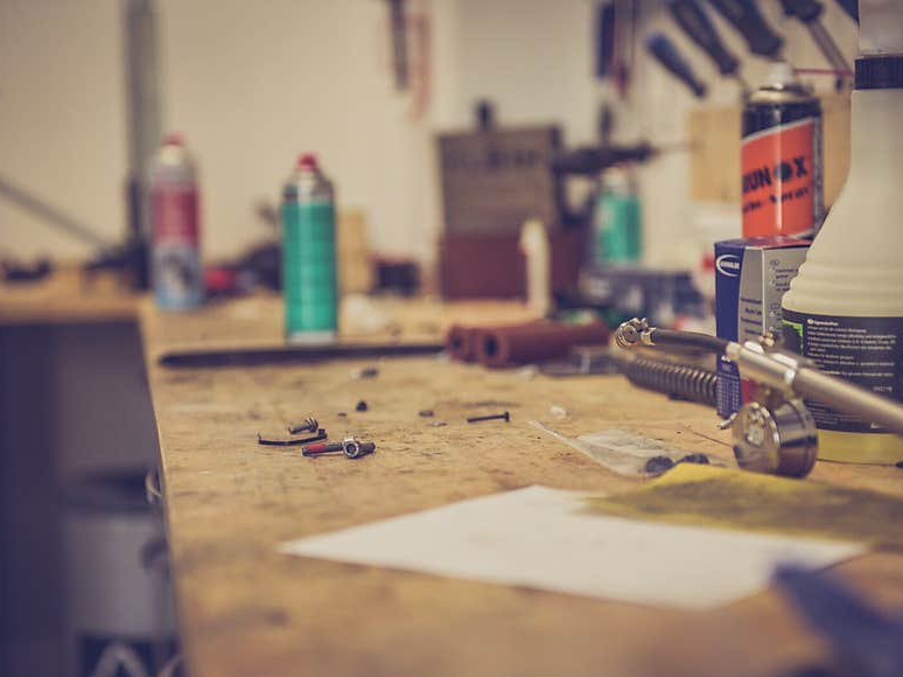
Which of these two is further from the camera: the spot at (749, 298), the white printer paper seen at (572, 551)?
I'd go with the spot at (749, 298).

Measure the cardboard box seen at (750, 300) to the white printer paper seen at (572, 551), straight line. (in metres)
Approximately 0.34 meters.

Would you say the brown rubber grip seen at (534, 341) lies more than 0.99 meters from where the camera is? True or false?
true

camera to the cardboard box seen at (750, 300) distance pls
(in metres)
I'd estimate 1.33 meters.

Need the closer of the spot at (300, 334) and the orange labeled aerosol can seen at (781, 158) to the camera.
The closer one is the orange labeled aerosol can seen at (781, 158).

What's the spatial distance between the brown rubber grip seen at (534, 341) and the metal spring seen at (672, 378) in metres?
Around 0.23 meters.

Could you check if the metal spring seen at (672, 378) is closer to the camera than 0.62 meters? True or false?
false

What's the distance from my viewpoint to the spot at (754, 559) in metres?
1.04 meters, roughly.

